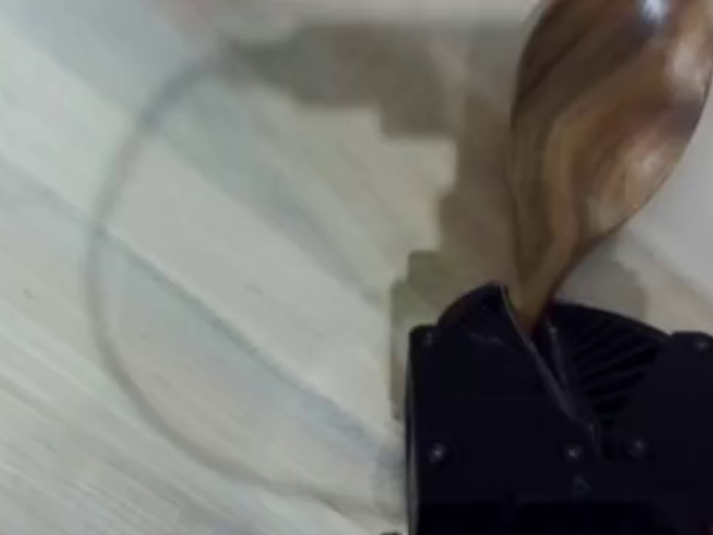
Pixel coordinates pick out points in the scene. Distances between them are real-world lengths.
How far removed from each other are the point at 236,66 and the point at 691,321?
0.699 ft

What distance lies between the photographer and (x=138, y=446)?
25.9cm

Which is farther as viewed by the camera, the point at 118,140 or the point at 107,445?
the point at 107,445

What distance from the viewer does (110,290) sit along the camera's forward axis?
245 mm

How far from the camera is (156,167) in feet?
0.760

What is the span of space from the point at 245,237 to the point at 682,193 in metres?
0.179

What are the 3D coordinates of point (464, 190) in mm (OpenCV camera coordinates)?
(44, -31, 217)

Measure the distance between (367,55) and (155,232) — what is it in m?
0.115

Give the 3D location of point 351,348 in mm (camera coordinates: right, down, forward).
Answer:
(-2, 35, 236)

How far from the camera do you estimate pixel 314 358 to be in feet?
0.786

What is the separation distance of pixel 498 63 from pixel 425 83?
0.029m

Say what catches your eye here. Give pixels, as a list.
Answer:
- glossy brown bowl [603,127]

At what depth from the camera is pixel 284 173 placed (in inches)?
8.88

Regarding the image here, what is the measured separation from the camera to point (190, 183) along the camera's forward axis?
23.1 centimetres

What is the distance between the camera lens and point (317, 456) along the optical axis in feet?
0.811

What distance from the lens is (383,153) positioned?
218mm

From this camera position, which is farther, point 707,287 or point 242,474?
point 242,474

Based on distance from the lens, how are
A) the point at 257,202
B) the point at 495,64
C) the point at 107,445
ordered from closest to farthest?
the point at 495,64
the point at 257,202
the point at 107,445
